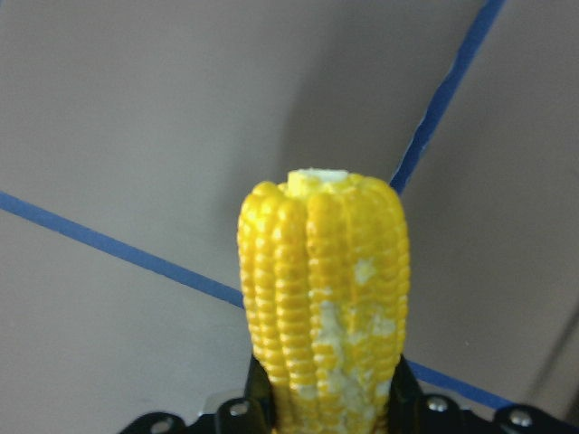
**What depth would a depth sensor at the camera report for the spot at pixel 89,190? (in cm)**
Around 24.5 cm.

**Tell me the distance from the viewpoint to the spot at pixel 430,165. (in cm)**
Around 24.5 cm.

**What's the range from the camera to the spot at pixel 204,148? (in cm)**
Around 24.1 cm.

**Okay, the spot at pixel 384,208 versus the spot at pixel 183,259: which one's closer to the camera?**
The spot at pixel 384,208.

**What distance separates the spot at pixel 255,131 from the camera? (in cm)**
Around 24.0 cm.

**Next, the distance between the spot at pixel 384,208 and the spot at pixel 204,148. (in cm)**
Around 14.8 cm.

